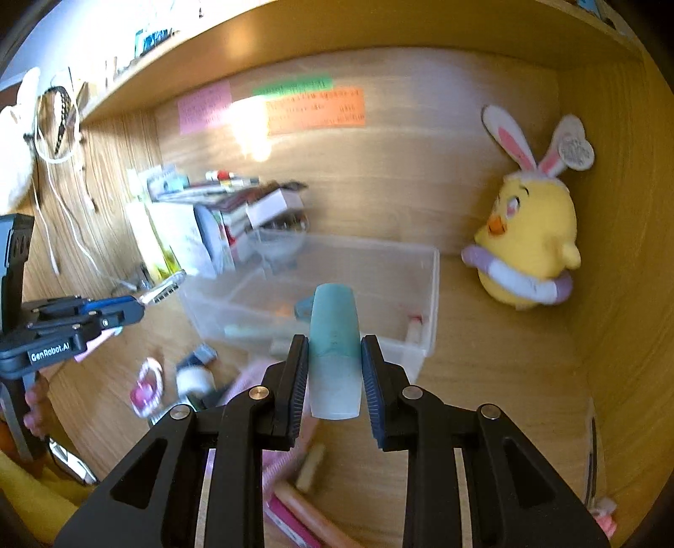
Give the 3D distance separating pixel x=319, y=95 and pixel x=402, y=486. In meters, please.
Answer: They're about 0.490 meters apart.
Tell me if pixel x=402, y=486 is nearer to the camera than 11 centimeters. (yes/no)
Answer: no
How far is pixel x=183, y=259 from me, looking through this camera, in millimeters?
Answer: 424 millimeters from the camera.
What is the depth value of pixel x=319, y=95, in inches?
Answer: Its depth is about 13.2 inches.
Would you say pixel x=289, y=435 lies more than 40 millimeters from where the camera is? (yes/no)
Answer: yes
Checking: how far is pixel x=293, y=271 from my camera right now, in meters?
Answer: Depth: 0.389 meters.
